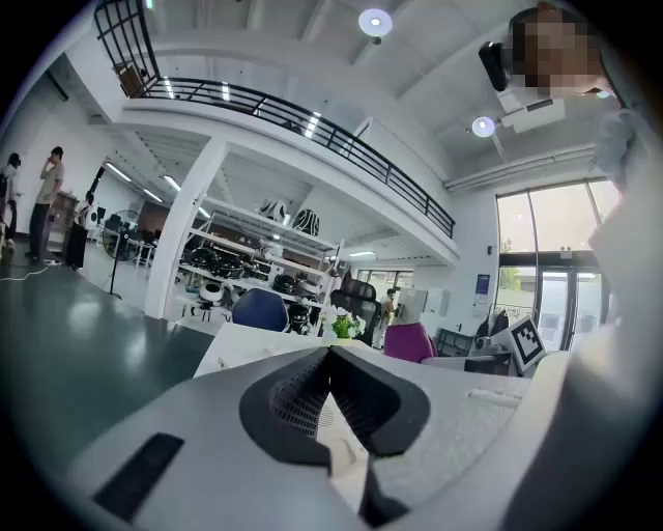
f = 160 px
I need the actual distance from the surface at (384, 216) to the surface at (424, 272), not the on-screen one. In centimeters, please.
Around 255 cm

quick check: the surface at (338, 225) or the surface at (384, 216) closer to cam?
The surface at (384, 216)

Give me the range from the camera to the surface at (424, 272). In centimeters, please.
Around 398 cm

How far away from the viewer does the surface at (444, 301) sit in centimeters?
Around 312 cm

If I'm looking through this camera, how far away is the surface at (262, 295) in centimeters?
Around 123 cm

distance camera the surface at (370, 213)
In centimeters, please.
Around 245 cm

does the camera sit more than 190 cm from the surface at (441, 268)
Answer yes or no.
Yes

